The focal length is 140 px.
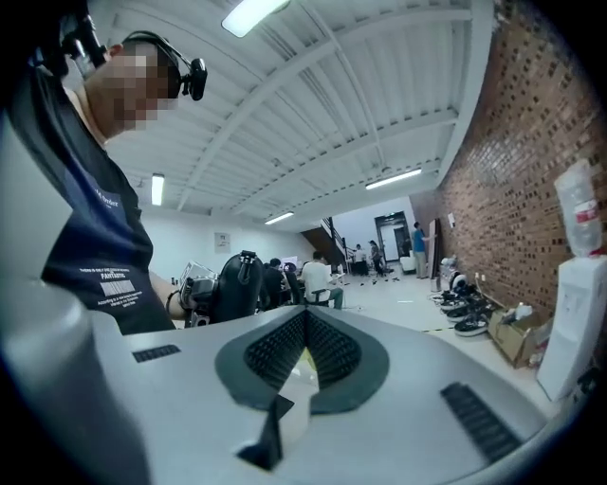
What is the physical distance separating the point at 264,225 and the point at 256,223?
0.35m

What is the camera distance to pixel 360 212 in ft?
19.95

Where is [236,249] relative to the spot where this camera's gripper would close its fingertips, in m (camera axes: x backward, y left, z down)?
(-4.204, 2.193, 0.423)

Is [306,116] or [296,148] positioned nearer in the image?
[306,116]

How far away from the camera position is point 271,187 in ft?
10.54

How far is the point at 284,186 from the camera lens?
303.7cm

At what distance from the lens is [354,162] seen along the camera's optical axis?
9.072 ft

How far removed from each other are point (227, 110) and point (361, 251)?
6.03 m

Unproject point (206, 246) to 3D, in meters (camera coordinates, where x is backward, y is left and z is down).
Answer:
(-3.598, 2.823, 0.343)

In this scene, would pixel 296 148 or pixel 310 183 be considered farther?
pixel 310 183

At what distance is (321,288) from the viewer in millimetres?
2366

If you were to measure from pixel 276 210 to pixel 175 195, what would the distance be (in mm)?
3120

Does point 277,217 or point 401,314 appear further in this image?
point 277,217

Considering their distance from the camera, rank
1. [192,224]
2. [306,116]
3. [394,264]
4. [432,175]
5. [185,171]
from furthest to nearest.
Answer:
1. [394,264]
2. [192,224]
3. [432,175]
4. [185,171]
5. [306,116]

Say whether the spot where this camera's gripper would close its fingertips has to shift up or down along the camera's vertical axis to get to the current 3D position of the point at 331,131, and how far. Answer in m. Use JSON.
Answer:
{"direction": "up", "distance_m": 1.670}

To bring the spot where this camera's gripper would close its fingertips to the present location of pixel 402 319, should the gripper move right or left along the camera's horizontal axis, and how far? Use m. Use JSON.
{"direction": "right", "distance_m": 1.620}

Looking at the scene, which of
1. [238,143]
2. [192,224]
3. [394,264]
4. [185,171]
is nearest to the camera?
[238,143]

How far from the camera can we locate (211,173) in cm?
248.5

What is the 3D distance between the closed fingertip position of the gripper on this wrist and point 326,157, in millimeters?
2741

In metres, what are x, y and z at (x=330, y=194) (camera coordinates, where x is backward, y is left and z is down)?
(-4.202, -0.765, -1.219)

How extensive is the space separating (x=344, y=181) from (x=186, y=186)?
12.379ft

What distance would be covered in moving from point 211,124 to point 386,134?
257.2 centimetres

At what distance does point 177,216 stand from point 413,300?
6171 millimetres

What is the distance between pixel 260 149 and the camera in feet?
7.02

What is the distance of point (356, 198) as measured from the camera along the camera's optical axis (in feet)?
13.47

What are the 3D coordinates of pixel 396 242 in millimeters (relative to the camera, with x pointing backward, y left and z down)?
(-5278, -3761, 337)

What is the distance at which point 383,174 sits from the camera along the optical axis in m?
3.30
